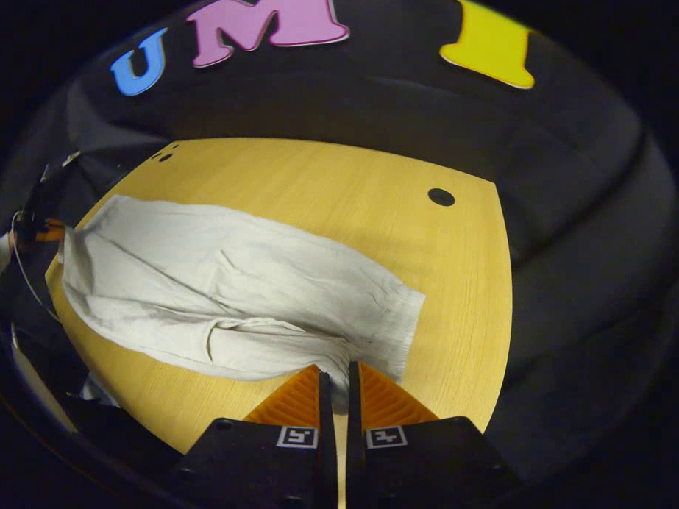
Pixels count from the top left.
[request] how far apart the trousers at (228,286) and the surface at (240,260)
Measure in centimetres. Digits only.
[reply] 3.3
[request] Could you estimate how far the trousers at (228,286) is from the camera? Measure in centimetres. Digits only.
[reply] 20.9
[request] Is the surface at (251,373) nearer to the point the photo was taken from than the surface at (255,240)? Yes or no?
[reply] Yes
[request] Tell me how far into the scene the surface at (203,358) sits, measured from the camera. Measure in centimetres. Digits only.
[reply] 15.5
[request] What's the z-distance of the surface at (262,281) from the camera? Measure in centimetres. Digits only.
[reply] 21.3
[request] What is the depth value of the surface at (240,260)? Measure in centimetres. Digits only.
[reply] 22.5
[request] What's the camera's distance to the surface at (253,293)? Measure in centimetres. Digits only.
[reply] 20.6
[request] Give the depth of the surface at (249,246) relative to the camera. Measure in centimetres. Digits only.
[reply] 23.6
